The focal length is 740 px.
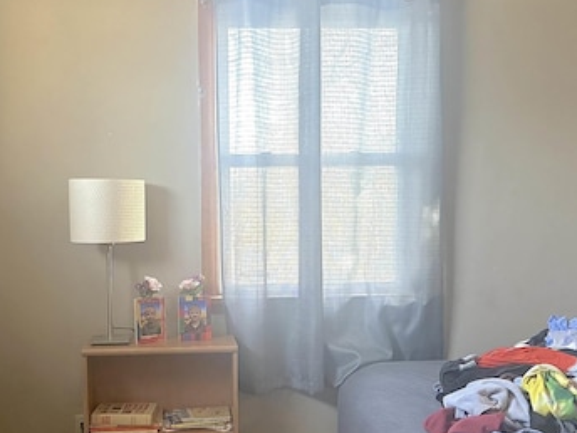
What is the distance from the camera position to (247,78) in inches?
110

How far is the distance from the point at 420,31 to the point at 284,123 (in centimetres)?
61

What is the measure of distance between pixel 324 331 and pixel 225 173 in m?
0.72

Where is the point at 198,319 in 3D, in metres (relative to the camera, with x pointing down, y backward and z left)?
(0.39, -2.72, 0.34)

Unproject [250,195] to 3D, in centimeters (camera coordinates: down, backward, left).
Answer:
(-8, -279, 14)

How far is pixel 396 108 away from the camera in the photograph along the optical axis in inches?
114

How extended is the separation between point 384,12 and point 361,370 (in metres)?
1.34

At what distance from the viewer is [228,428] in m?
2.64

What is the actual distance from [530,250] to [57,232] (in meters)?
1.90

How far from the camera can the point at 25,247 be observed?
276 centimetres

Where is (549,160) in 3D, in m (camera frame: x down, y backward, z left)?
(-0.22, -3.10, -1.04)

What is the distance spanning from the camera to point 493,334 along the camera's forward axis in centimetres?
309

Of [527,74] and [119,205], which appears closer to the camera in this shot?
[119,205]

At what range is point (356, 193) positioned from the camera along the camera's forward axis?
9.41ft

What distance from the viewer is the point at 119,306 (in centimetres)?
283

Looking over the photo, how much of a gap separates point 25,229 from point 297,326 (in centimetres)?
111

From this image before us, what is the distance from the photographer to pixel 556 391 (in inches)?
78.7

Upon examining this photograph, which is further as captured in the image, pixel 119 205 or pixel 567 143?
pixel 567 143

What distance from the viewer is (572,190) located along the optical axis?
3.13 metres

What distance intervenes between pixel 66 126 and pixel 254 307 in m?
0.99
